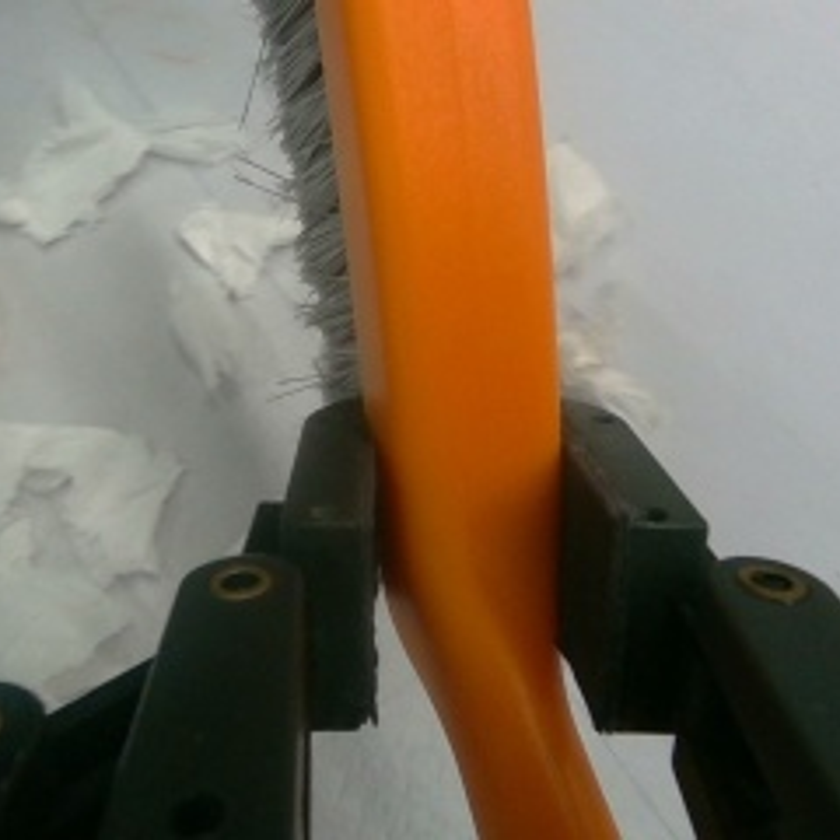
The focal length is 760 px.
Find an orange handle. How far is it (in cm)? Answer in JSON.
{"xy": [432, 61], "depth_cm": 8.0}
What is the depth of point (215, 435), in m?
0.225
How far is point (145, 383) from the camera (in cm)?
23.1
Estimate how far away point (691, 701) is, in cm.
7.3
